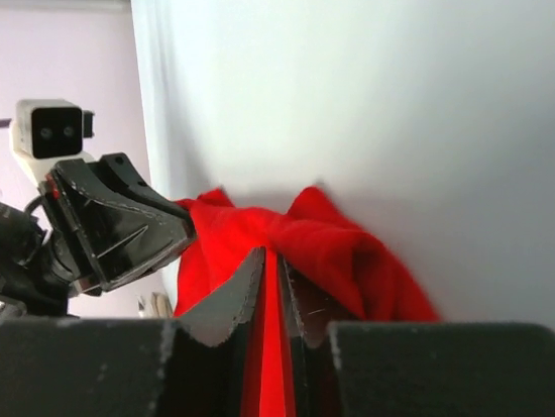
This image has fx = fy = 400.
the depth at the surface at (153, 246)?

It's roughly 26.2 centimetres from the lens.

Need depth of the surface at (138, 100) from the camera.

65.3 centimetres from the camera.

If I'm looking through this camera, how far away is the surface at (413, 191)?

9.6 centimetres or so.

